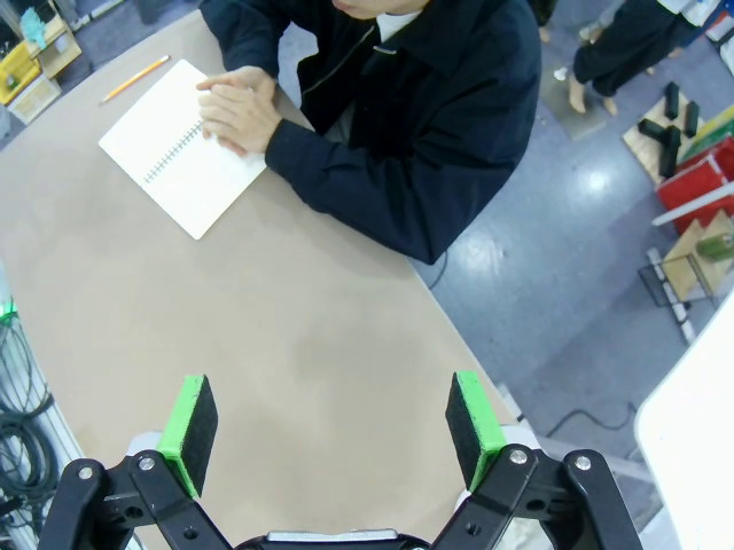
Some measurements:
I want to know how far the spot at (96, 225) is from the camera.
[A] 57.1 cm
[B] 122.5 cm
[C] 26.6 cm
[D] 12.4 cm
A
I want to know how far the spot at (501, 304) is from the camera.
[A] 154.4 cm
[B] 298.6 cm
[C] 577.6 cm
A
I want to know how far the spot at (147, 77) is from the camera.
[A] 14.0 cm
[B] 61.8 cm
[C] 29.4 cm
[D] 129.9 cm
B
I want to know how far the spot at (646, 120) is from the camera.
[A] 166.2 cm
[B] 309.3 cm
A
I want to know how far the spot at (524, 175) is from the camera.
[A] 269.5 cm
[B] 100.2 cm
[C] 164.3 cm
C
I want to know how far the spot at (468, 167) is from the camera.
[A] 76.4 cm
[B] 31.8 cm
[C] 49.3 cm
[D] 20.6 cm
C
